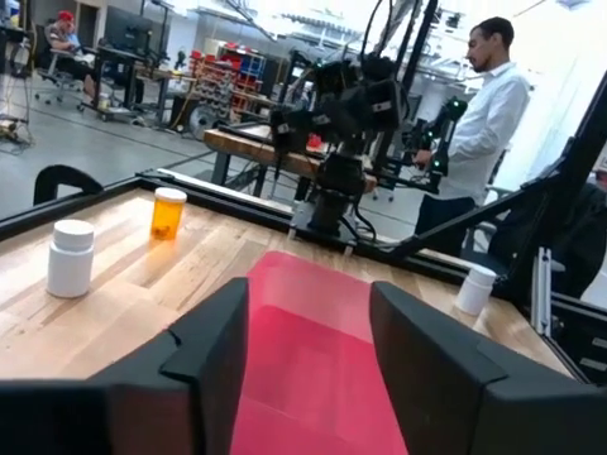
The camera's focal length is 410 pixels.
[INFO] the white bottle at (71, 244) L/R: Left
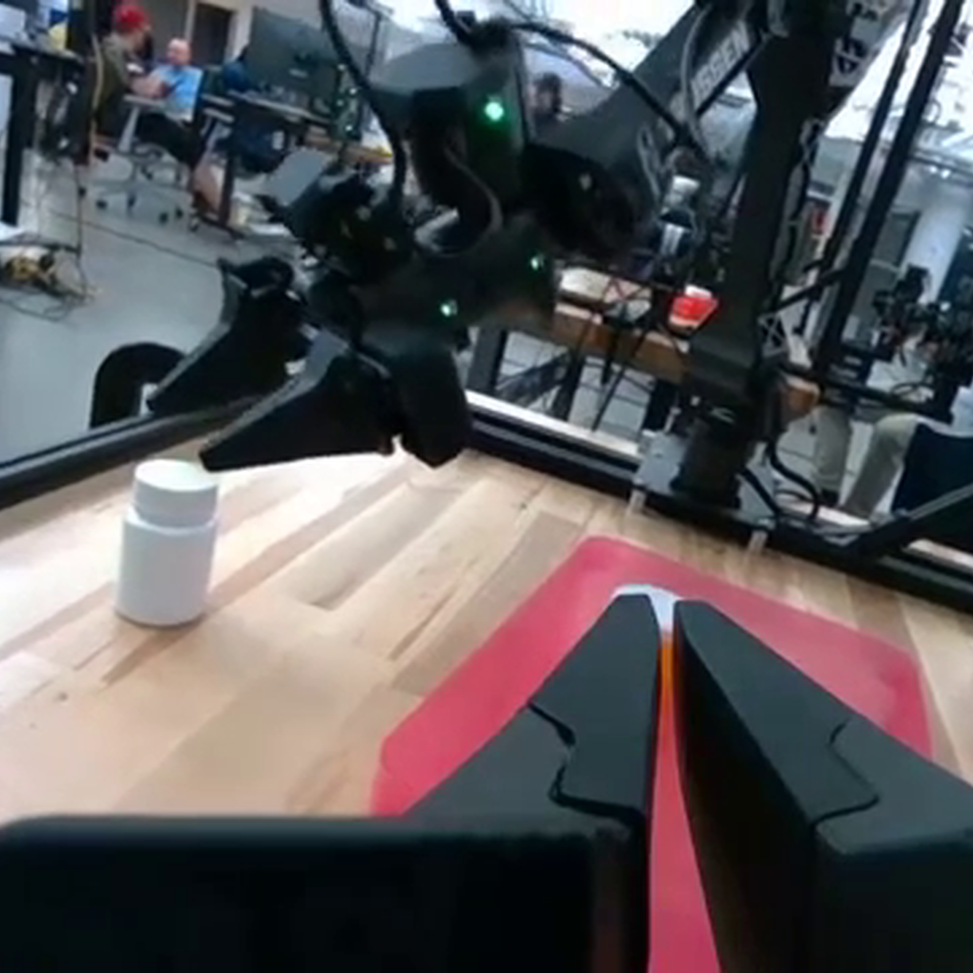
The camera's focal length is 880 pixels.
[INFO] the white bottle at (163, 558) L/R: Left
